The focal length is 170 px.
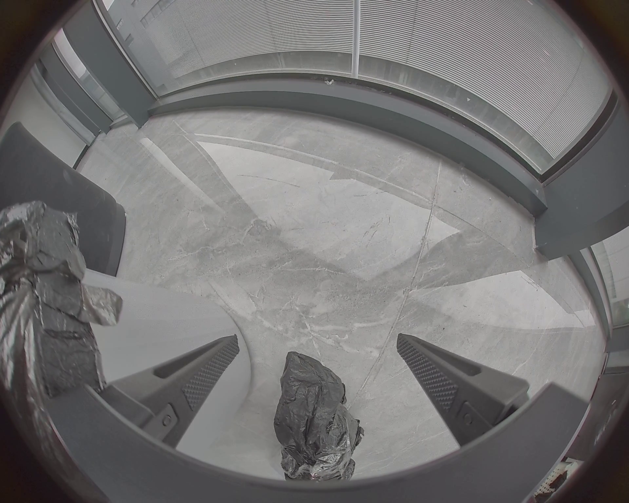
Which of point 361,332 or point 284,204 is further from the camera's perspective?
point 284,204

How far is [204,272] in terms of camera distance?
22.5cm

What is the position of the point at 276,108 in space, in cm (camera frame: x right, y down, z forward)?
(-8.4, -32.7, 31.2)

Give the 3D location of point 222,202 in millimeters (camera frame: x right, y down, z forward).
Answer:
(-148, -80, 252)

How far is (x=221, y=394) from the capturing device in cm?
17.1

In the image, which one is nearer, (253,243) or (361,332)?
(361,332)

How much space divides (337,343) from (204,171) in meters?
0.370

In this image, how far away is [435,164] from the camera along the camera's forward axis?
0.236 meters

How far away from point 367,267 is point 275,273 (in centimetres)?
11.6

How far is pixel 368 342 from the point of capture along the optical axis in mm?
184

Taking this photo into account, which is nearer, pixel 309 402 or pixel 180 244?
pixel 309 402

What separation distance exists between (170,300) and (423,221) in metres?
0.402

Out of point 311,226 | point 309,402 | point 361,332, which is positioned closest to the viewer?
point 309,402

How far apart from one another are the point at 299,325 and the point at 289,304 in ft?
0.095

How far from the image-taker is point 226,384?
0.177 meters

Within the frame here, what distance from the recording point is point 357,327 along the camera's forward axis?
189 millimetres

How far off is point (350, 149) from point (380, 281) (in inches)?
8.49

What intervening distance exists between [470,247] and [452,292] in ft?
0.257

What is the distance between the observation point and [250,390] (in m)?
0.178

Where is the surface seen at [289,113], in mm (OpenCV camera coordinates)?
(-51, -294, 300)

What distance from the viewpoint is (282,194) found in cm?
24.5

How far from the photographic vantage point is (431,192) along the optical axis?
0.224m

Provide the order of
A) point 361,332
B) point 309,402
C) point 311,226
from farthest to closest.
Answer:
1. point 311,226
2. point 361,332
3. point 309,402
